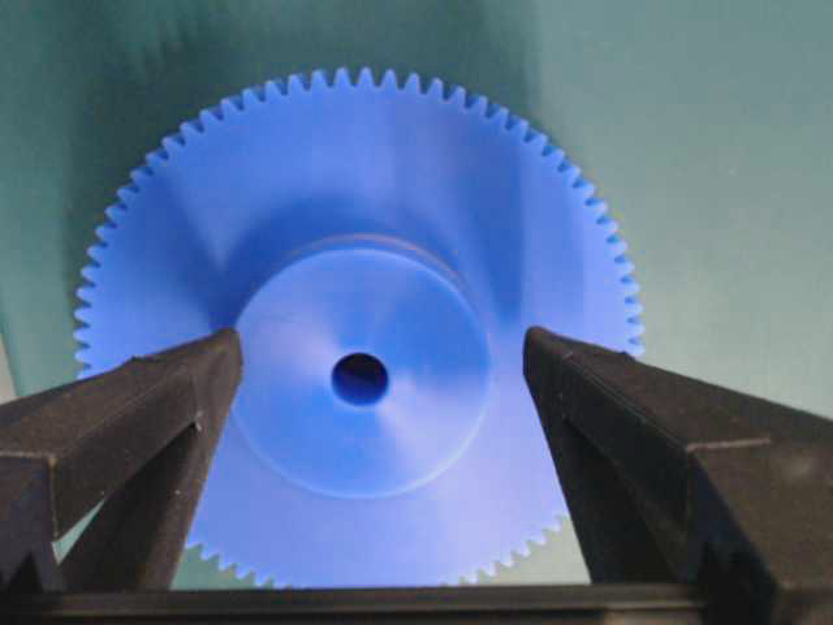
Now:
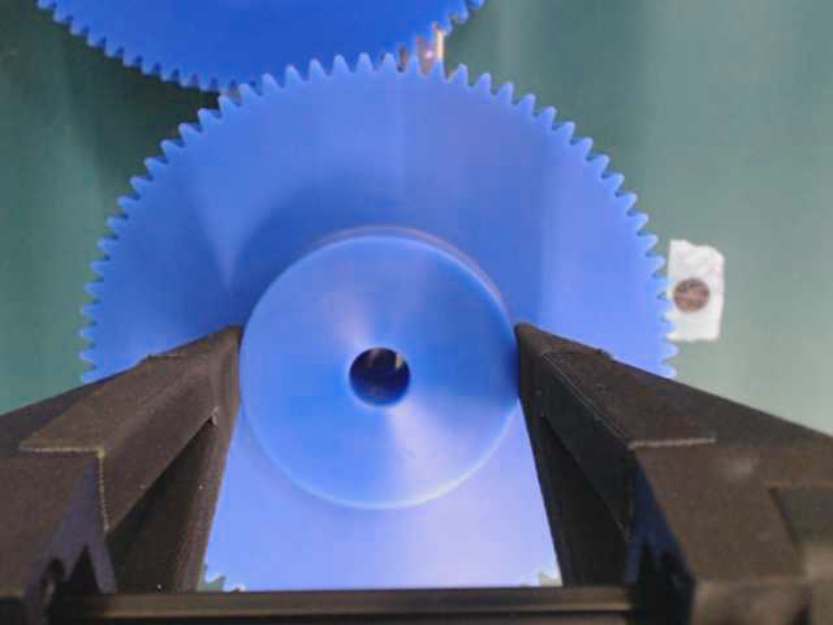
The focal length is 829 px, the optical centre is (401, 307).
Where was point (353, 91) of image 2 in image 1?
moved
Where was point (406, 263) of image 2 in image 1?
moved
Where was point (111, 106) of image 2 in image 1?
out of view
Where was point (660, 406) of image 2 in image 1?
on the gripper
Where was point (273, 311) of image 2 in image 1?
moved
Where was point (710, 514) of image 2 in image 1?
on the gripper
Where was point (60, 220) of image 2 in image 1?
out of view
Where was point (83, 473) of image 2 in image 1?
on the gripper
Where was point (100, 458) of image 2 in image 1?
on the gripper
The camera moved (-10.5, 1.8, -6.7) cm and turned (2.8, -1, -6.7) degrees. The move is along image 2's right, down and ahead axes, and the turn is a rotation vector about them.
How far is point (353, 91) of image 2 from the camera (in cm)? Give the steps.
Same point in image 1: it moved, so can't triangulate
Estimated depth ≈ 15.8 cm
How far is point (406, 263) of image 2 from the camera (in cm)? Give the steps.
Same point in image 1: it moved, so can't triangulate
Estimated depth ≈ 15.0 cm
